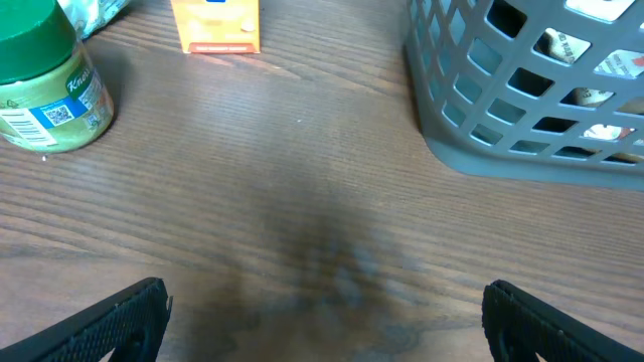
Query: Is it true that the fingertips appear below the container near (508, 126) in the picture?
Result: Yes.
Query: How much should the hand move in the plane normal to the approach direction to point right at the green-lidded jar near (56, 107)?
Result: You'd move 15.8 centimeters left and 2.8 centimeters up.
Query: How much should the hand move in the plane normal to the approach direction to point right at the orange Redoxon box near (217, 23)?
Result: It's 8.9 centimeters left and 7.1 centimeters up.
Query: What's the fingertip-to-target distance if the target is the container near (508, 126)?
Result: It measures 18.7 centimeters.
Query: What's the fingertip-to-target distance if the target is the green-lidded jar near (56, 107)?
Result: It measures 20.0 centimeters.
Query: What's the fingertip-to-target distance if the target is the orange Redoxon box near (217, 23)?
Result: It measures 25.6 centimeters.
